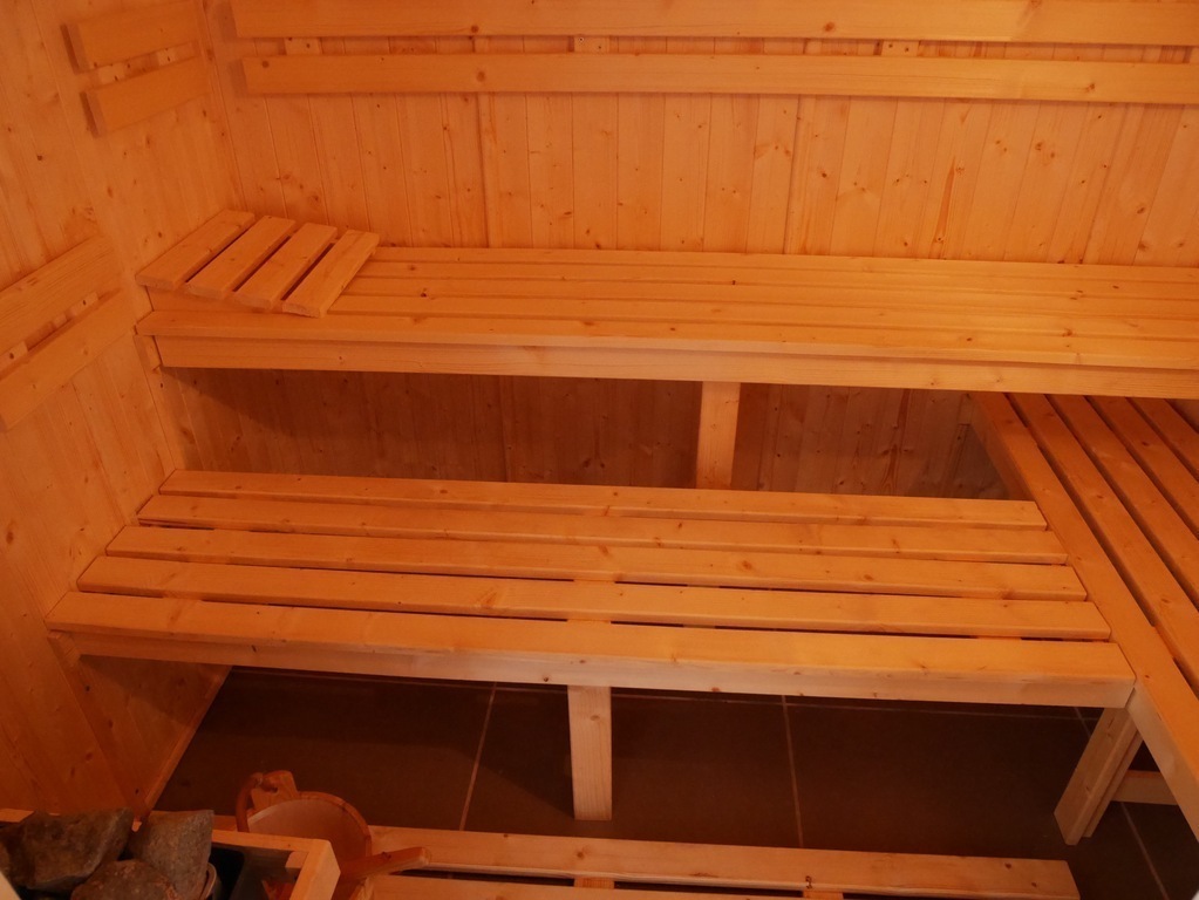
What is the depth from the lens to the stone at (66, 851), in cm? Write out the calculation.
Edges: (0, 845), (128, 839)
Physical size parallel to the image plane ≈ 11.5 cm
Apparent size = √((128 - 0)² + (845 - 839)²) = 128 px
Focal length ≈ 830 px
Distance from the camera = focal length · physical size / apparent size = 830 · 11.5 / 128 = 74.6 cm
